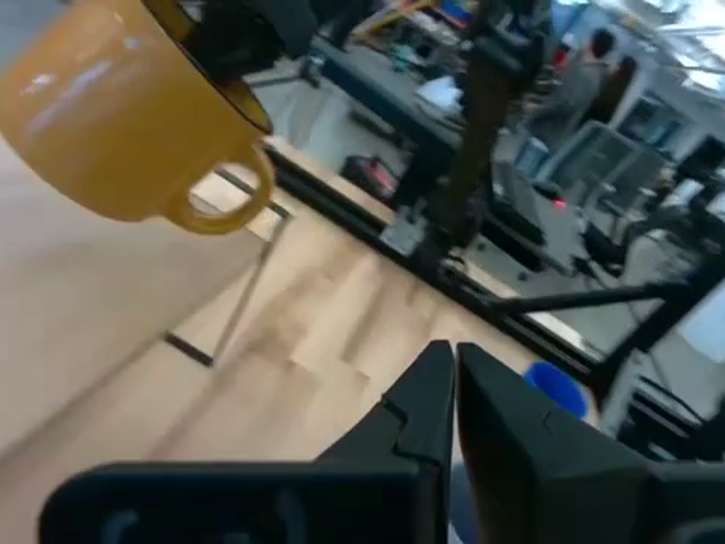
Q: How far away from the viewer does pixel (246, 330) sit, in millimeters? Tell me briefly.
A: Pixel (246, 330) lies at roughly 461 mm from the camera.
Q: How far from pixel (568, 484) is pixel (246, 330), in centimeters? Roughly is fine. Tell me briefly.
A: The distance separating pixel (246, 330) and pixel (568, 484) is roughly 43 cm.
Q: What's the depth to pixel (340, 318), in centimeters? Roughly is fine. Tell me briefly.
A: Pixel (340, 318) has a depth from the camera of 53 cm.
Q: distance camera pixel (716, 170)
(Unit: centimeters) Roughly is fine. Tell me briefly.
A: Pixel (716, 170) lies at roughly 330 cm from the camera.
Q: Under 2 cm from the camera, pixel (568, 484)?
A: No.
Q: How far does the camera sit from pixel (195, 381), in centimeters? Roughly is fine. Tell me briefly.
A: From where the picture was taken, pixel (195, 381) is about 40 cm away.
